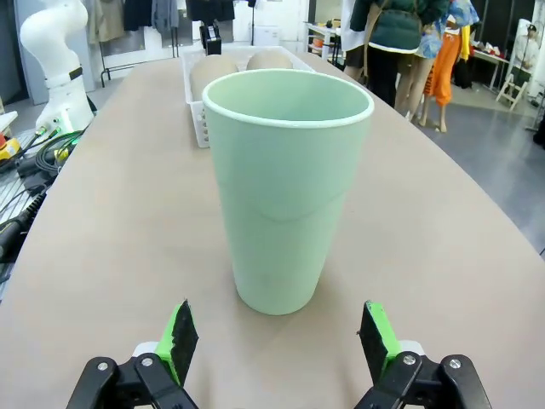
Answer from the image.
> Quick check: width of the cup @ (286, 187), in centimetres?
7.3 cm
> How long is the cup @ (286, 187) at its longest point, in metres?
0.144 m
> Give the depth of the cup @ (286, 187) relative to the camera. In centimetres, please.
14.1 cm
